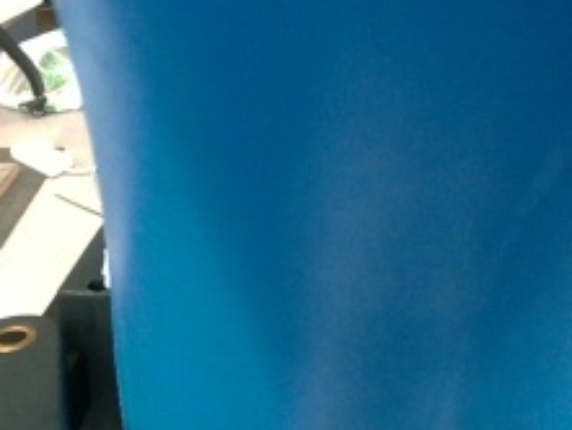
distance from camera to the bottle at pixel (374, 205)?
Around 42mm
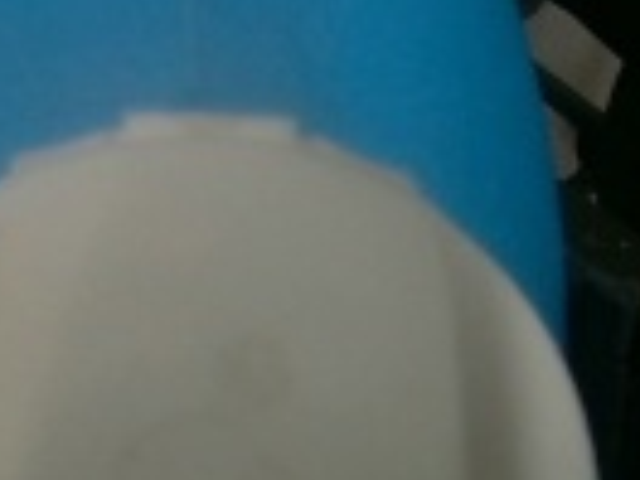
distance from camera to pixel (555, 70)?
Around 933mm
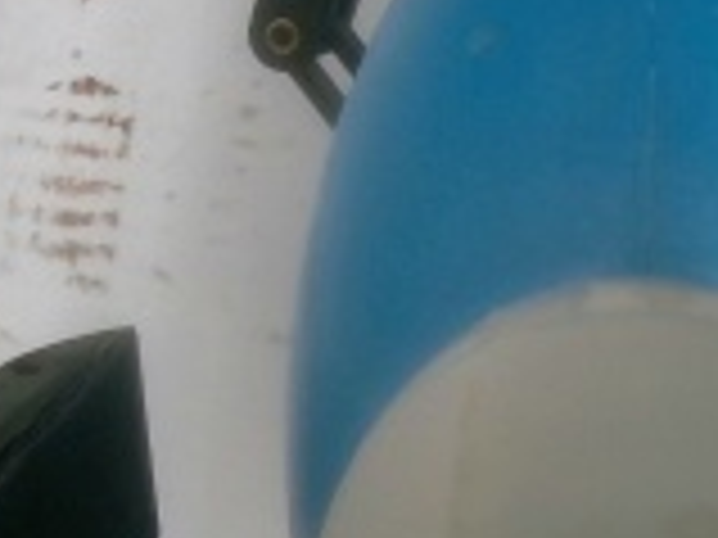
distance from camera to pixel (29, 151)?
Around 351mm
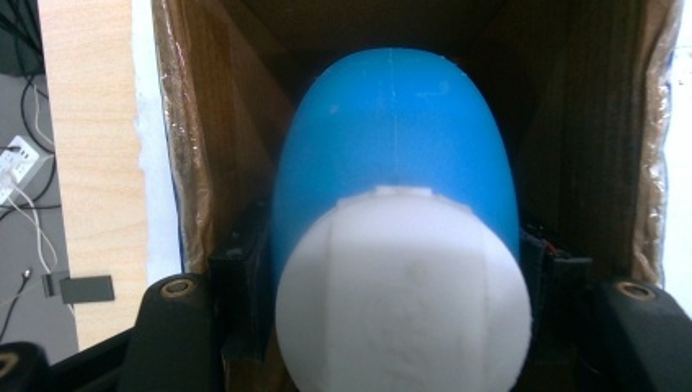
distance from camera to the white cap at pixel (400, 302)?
Around 56mm
